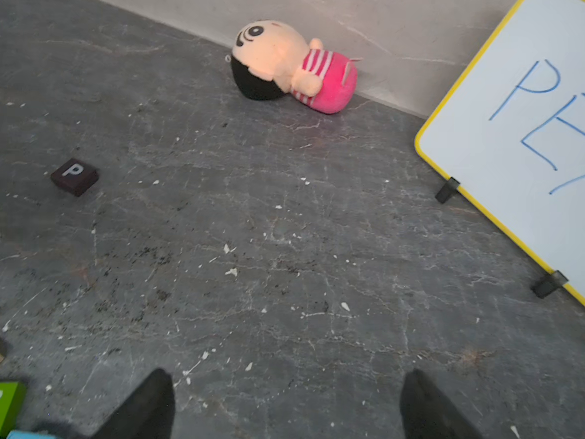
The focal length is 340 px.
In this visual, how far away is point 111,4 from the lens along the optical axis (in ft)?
1.865

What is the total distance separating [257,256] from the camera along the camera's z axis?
337 mm

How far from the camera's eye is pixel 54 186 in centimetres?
34.4

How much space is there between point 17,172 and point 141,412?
0.377m

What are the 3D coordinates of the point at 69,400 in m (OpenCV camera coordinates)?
(-0.159, 0.120, 0.249)

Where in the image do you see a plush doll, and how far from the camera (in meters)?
(292, 67), 0.430 meters

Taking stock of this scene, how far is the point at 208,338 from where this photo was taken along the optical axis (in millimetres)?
287

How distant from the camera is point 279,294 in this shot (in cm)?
31.9

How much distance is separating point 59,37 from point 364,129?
0.480 metres

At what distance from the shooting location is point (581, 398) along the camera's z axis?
310mm

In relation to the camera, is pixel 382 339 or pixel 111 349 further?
pixel 382 339

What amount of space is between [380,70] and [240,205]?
0.329 m

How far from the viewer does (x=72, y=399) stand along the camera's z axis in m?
0.250

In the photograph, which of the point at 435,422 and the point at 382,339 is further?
the point at 382,339

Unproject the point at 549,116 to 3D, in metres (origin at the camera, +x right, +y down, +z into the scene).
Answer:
(0.269, -0.101, 0.343)

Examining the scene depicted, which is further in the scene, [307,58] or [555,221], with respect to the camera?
[307,58]

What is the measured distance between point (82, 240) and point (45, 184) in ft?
0.267

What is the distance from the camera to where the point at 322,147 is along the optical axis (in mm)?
443
